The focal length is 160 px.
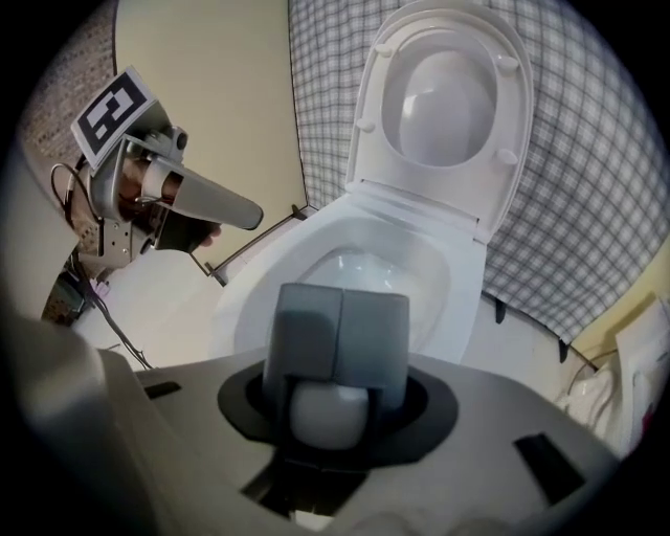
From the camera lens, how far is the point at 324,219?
33.8 cm

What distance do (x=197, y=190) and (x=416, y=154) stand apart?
16.29 inches

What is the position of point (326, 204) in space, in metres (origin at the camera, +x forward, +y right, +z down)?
(0.994, -0.067, -0.413)

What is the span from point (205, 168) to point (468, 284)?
1011 millimetres

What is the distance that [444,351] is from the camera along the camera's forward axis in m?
0.149

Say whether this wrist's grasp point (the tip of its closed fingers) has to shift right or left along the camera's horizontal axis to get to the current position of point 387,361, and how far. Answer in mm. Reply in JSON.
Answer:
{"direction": "right", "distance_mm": 28}

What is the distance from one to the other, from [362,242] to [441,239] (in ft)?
0.605

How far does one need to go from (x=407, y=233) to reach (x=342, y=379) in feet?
1.065

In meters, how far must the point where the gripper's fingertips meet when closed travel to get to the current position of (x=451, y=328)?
0.165

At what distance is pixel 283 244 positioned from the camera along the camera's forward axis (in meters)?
0.285

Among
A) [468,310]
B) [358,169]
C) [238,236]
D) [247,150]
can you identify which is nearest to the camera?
[468,310]

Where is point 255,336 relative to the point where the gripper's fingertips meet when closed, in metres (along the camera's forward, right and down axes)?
(0.103, -0.113, 0.050)

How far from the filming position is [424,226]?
0.296m

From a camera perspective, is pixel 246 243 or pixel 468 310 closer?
pixel 468 310

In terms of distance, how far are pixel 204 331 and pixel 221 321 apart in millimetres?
621

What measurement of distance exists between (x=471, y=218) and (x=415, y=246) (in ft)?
0.461

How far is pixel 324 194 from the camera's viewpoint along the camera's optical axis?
0.957 metres

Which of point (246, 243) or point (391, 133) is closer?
point (391, 133)

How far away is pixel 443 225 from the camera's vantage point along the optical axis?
28.8 cm

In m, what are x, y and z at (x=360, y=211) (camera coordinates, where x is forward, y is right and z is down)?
(0.358, 0.057, -0.131)

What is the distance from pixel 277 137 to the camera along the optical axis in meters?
0.739

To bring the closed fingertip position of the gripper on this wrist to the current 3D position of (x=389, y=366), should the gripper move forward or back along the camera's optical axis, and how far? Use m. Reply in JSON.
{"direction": "back", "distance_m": 0.050}

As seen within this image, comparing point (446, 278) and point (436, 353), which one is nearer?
point (436, 353)

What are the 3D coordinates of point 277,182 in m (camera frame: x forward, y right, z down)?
(0.900, -0.371, -0.540)

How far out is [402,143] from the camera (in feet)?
1.000

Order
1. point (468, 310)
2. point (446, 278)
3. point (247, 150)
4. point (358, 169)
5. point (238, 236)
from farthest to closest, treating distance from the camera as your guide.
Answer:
point (238, 236), point (247, 150), point (358, 169), point (446, 278), point (468, 310)

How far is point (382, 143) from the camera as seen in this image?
296 millimetres
